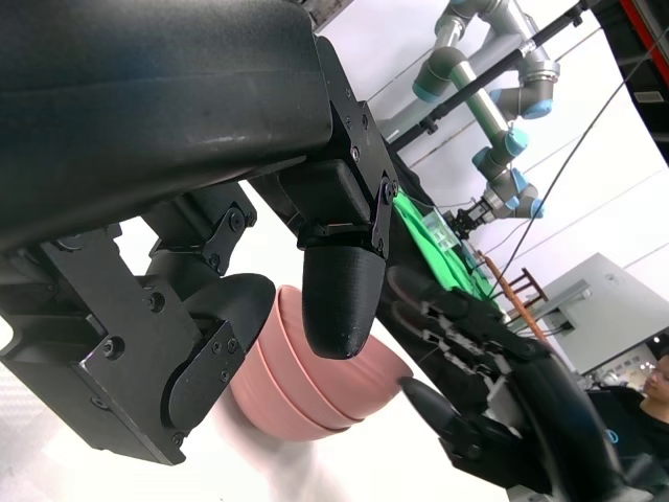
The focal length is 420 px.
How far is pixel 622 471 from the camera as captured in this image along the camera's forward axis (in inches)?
8.08

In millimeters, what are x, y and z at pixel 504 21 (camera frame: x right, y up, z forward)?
(645, 903, 1615)

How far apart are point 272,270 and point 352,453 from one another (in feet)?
0.705

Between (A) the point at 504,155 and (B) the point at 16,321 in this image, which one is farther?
(A) the point at 504,155

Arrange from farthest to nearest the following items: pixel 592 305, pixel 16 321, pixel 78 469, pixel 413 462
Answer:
pixel 592 305 → pixel 413 462 → pixel 78 469 → pixel 16 321

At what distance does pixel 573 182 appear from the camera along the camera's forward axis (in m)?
1.982

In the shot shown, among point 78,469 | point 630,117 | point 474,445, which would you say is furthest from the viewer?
point 630,117

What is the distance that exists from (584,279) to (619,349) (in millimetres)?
342

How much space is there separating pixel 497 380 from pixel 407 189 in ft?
3.623

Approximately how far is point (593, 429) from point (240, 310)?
0.647 feet

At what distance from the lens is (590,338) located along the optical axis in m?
1.447

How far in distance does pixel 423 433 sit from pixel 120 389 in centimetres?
55.3

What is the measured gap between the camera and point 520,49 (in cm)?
86.9

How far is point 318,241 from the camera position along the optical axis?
5.52 inches

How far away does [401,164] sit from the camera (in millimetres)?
1430

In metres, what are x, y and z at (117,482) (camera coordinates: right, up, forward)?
(-0.111, -0.116, 0.204)

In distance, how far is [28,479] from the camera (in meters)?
0.177

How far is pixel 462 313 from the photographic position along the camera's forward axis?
0.255 m

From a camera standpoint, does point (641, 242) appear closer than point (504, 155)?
No

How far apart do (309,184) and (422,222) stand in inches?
40.54

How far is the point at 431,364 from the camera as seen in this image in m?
1.077

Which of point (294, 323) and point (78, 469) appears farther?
point (294, 323)

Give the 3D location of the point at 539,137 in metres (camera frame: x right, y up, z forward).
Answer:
(0.936, 0.532, 1.931)
